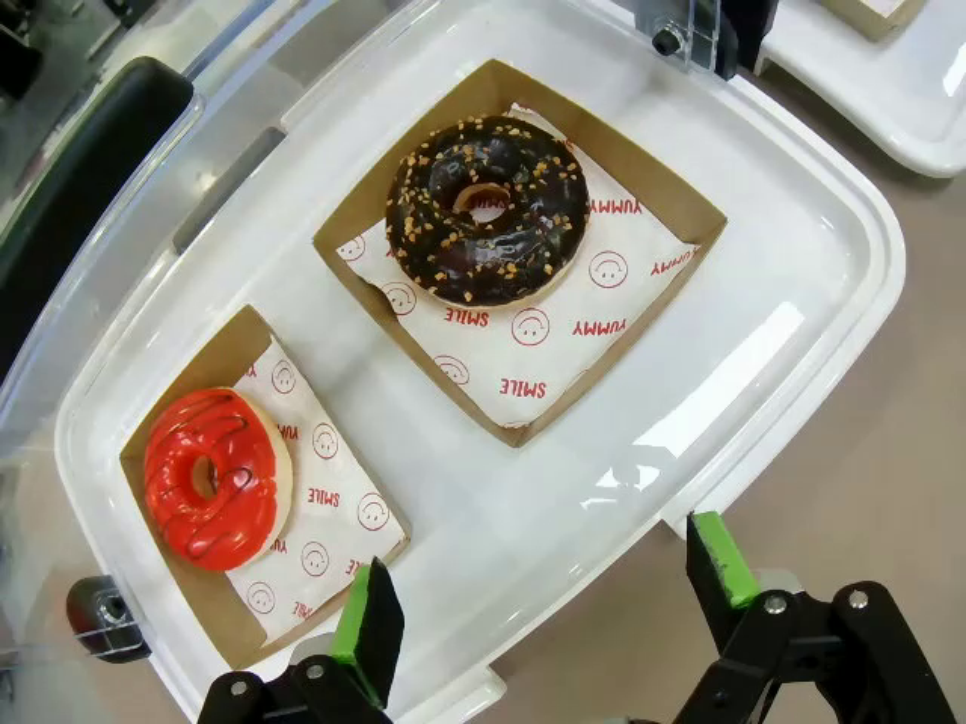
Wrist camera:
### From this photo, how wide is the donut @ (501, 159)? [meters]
Maybe 0.088 meters.

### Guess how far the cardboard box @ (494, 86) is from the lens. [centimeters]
Estimated at 24.0 centimeters.

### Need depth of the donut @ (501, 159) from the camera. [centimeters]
Depth: 22.8 centimeters.

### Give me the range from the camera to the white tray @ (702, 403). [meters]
About 0.224 meters.

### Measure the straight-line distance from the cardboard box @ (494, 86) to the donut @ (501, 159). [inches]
Roughly 1.8 inches in a straight line.

